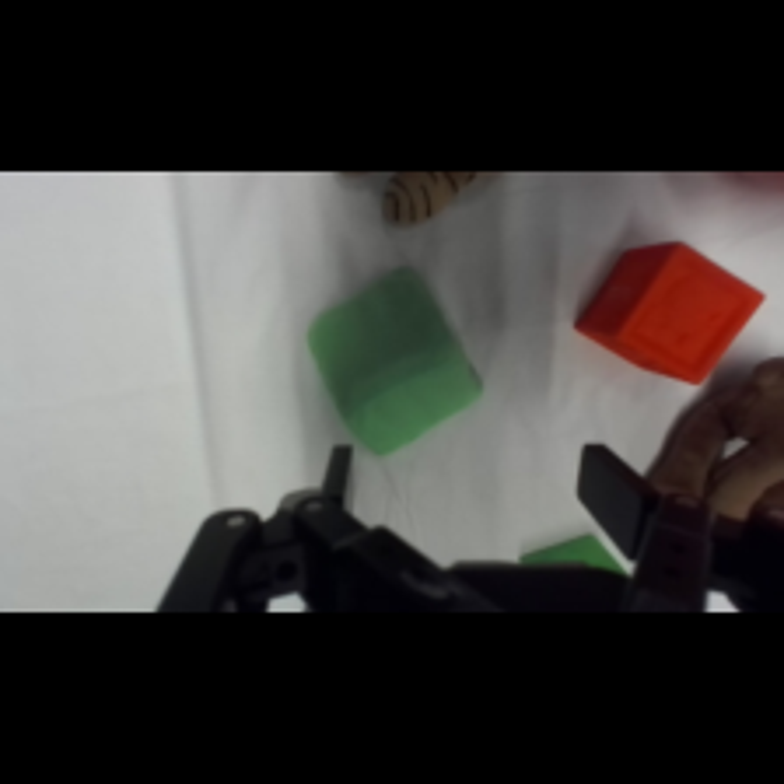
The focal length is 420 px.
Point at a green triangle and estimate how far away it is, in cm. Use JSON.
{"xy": [393, 358], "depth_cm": 21.6}
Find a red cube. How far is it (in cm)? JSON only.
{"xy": [670, 309], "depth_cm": 22.2}
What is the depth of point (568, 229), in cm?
25.9
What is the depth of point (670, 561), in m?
0.084
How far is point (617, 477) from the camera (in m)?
0.132
